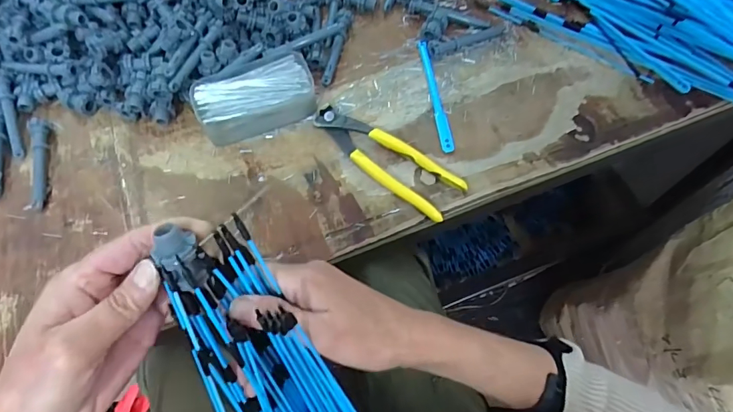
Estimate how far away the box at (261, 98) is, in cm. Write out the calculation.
Edges: (197, 119), (313, 78)
Real size parallel to the image plane ≈ 12.5 cm
Apparent size = √((313 − 197)² + (119 − 78)²) = 123 px
Focal length ≈ 450 px
Depth = focal length × real size ÷ apparent size = 450 × 12.5 ÷ 123 = 45.7 cm
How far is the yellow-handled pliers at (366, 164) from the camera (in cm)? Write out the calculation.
Edges: (313, 123), (441, 214)
Real size parallel to the image plane ≈ 15.4 cm
Apparent size = √((441 − 313)² + (214 − 123)²) = 157 px
Depth = focal length × real size ÷ apparent size = 450 × 15.4 ÷ 157 = 44.1 cm
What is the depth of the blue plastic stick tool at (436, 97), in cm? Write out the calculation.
Edges: (423, 39), (449, 153)
Real size parallel to the image plane ≈ 12.4 cm
Apparent size = √((449 − 423)² + (153 − 39)²) = 117 px
Depth = focal length × real size ÷ apparent size = 450 × 12.4 ÷ 117 = 47.7 cm
